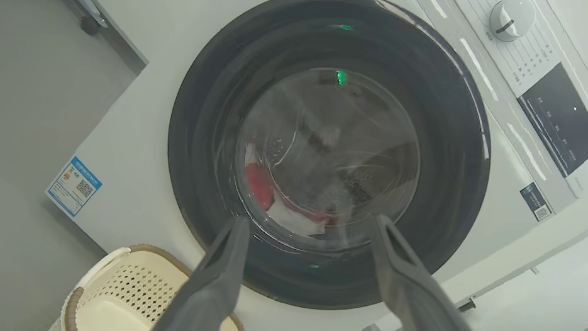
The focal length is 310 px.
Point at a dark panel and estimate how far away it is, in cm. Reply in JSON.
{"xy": [560, 120], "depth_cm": 40.3}
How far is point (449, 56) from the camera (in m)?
0.39
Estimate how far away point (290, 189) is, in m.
0.56
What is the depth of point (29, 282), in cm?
44.5
